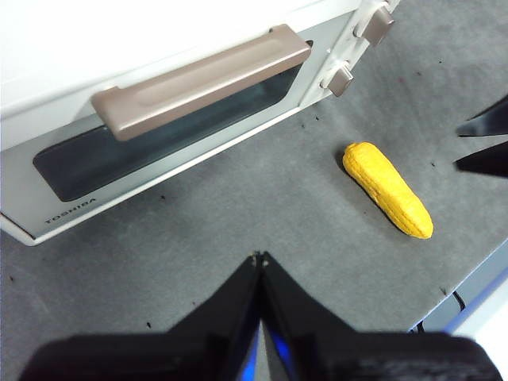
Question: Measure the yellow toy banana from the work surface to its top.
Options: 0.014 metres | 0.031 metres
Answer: 0.031 metres

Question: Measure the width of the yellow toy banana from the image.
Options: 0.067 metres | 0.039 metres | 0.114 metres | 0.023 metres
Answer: 0.039 metres

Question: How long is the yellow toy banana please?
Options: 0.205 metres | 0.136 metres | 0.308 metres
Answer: 0.136 metres

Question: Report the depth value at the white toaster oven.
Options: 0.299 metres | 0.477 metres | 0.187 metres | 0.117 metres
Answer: 0.187 metres

